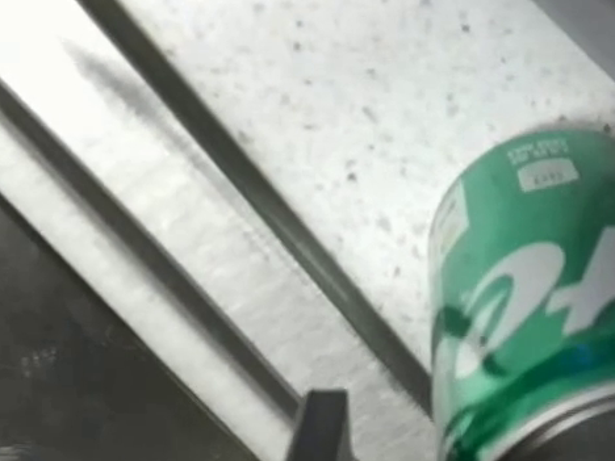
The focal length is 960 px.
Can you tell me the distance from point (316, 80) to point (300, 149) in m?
0.015

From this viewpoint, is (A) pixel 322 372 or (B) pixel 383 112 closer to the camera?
(B) pixel 383 112

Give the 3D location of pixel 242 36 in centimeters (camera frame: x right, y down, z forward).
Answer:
(-1.3, -4.0, 20.4)

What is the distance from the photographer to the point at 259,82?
8.19 inches

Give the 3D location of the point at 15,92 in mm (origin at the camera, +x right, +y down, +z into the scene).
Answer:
(-60, -28, 211)

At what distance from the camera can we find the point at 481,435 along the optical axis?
0.127m

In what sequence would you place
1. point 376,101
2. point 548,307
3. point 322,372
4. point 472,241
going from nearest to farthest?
point 548,307 → point 472,241 → point 376,101 → point 322,372

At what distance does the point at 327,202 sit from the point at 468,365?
82 mm

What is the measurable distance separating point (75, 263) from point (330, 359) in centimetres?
6.3

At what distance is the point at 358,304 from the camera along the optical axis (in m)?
0.226

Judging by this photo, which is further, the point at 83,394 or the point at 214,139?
the point at 83,394

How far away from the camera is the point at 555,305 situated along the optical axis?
0.136 m

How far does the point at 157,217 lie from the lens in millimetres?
216

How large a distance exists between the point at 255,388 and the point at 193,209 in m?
0.049

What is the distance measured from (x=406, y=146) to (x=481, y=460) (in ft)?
0.326

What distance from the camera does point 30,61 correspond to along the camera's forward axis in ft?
0.681

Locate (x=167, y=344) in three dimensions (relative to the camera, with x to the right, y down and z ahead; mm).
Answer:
(-33, 28, 235)

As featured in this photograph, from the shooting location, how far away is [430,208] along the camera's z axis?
8.49 inches

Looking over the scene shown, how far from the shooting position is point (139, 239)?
0.223 meters

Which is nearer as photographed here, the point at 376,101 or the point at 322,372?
the point at 376,101

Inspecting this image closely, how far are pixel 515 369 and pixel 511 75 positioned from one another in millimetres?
91

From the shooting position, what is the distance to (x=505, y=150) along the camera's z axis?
197 millimetres

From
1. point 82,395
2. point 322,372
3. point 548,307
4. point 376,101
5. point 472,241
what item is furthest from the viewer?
point 82,395
